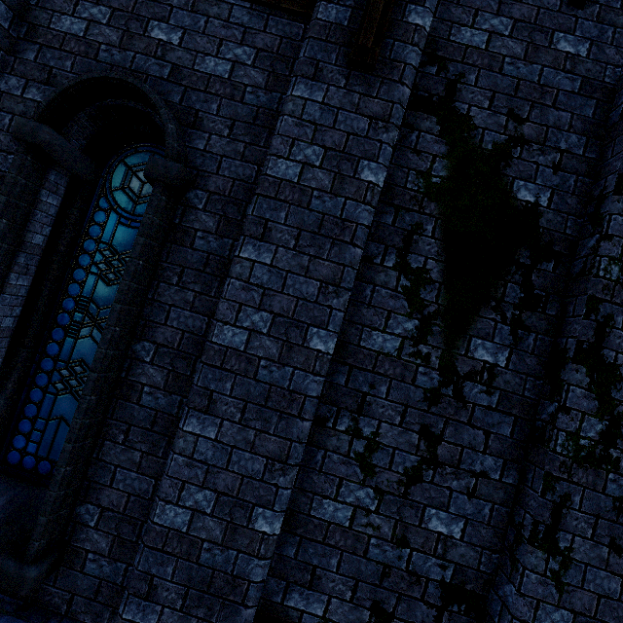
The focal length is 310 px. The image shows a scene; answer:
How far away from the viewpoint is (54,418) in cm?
326

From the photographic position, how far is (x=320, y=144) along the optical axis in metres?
2.68

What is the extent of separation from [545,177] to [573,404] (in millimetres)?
2051

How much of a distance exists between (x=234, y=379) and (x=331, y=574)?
6.28 ft

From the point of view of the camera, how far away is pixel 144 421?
2.81 meters

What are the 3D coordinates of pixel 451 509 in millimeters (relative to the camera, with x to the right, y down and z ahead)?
(1223, 1734, 2727)

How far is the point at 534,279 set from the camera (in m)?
2.86

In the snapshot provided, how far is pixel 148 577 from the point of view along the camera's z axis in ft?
8.01

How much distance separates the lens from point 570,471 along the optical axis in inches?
96.9

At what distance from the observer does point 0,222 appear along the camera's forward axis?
2703 millimetres

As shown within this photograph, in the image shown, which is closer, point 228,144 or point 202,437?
point 202,437

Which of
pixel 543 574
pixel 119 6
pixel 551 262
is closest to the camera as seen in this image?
pixel 543 574

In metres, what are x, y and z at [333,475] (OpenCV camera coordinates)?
(0.19, 1.45, 2.76)

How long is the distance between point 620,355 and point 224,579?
11.9 feet

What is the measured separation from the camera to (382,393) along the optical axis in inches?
110

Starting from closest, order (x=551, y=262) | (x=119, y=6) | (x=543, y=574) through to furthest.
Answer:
(x=543, y=574), (x=551, y=262), (x=119, y=6)

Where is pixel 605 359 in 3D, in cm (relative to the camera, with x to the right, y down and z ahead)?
(238, 39, 252)

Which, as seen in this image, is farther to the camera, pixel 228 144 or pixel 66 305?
pixel 66 305

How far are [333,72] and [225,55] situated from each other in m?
1.16

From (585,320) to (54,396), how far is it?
5.07m

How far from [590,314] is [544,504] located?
1.56m

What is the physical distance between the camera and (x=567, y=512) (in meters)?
2.44

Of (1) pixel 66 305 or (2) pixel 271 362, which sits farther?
(1) pixel 66 305
